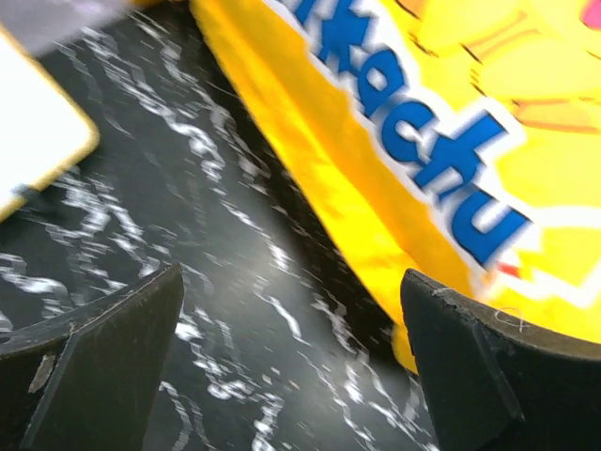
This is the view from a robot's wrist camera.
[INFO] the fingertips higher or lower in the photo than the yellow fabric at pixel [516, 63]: lower
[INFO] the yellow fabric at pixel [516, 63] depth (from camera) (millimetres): 243
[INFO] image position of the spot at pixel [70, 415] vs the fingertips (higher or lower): lower
